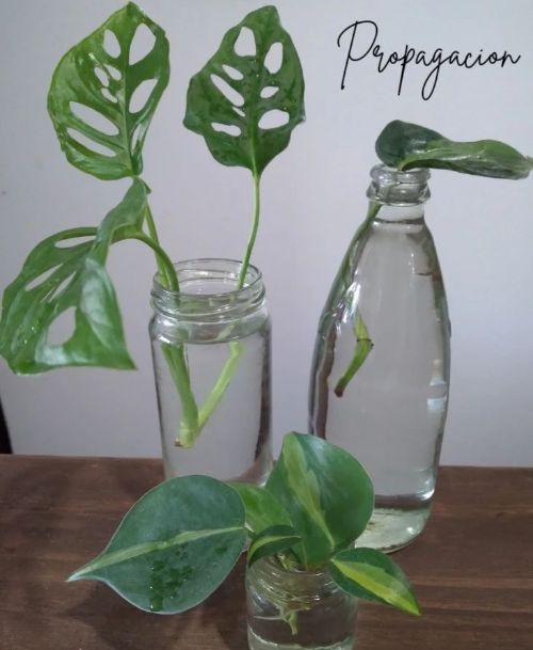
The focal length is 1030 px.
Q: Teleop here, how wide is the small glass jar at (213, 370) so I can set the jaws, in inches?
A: Approximately 2.7 inches.
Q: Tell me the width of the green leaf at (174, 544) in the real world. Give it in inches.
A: Somewhere near 2.3 inches.
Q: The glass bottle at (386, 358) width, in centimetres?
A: About 8.1 centimetres, judging by the image.
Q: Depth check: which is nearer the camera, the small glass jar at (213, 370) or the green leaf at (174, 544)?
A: The green leaf is nearer the lens.
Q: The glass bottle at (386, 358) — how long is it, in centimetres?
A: Roughly 23.6 centimetres.
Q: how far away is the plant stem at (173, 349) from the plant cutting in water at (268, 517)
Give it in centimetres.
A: It comes to 11.3 centimetres.
